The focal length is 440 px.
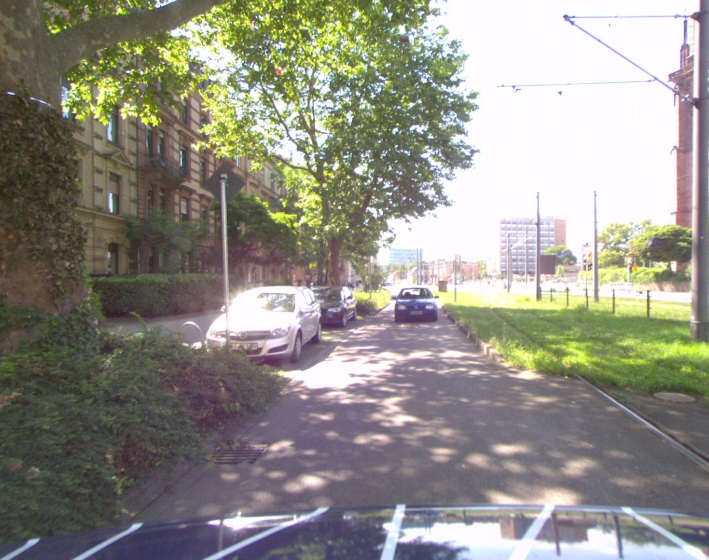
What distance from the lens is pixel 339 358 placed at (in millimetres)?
9935

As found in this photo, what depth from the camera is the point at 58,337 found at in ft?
14.7

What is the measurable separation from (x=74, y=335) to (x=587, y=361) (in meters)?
7.91

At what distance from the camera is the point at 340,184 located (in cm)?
1827

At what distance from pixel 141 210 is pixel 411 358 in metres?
22.7

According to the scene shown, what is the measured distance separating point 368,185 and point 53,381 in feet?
64.0

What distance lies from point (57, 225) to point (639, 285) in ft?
203

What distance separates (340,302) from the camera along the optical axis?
16.4 meters

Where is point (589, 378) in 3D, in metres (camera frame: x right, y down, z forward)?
(3.70, 1.55, 6.51)

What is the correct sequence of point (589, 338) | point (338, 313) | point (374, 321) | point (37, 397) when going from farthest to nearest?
1. point (374, 321)
2. point (338, 313)
3. point (589, 338)
4. point (37, 397)

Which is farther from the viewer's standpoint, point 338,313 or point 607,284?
point 607,284

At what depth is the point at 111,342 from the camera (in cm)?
562

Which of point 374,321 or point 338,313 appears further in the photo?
point 374,321

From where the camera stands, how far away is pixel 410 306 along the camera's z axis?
17.0 metres

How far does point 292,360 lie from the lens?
860cm

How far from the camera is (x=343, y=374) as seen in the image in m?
8.14

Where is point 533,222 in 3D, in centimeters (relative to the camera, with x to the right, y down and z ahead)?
(1184, -378, 2785)

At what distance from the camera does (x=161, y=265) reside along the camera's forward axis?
29.6 meters

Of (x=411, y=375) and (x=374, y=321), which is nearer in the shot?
(x=411, y=375)

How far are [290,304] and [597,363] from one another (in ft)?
21.5

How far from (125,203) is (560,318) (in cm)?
2330

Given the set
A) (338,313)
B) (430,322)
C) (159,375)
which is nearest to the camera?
(159,375)

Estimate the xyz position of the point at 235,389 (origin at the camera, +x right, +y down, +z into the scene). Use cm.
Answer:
(-139, 131, 542)
